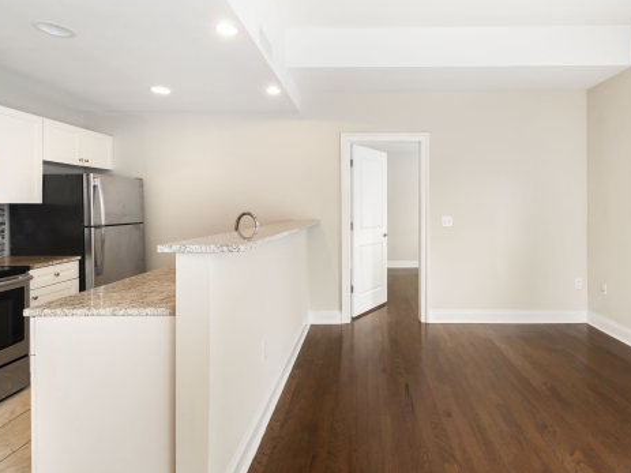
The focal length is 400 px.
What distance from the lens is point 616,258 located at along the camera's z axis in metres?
3.47

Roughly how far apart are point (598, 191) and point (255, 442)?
149 inches

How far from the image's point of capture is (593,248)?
383 cm

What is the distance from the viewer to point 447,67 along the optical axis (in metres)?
3.21

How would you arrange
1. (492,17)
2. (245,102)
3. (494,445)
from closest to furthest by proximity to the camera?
(494,445) < (492,17) < (245,102)

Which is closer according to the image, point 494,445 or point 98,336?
point 98,336

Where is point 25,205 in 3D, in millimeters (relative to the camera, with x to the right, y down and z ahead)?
(-2406, -294, 3718)

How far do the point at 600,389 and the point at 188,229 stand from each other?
394 cm

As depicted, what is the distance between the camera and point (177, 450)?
1.66 metres

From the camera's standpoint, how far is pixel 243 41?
7.76ft

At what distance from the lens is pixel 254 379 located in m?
2.28

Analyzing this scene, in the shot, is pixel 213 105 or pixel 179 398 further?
pixel 213 105

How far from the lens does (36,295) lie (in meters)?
3.18

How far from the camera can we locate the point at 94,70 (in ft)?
10.0

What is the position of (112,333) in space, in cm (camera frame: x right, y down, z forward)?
(-77, 36, 171)

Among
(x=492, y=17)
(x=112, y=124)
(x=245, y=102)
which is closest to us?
(x=492, y=17)

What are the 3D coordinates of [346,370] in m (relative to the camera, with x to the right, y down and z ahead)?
(0.27, 1.01, 3.15)

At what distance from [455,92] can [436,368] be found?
2743mm

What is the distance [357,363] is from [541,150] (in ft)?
9.44

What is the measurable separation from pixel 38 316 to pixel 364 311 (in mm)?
3441

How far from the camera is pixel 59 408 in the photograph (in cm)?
175

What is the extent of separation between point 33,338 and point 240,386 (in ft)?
2.79

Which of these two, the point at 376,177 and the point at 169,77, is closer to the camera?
the point at 169,77
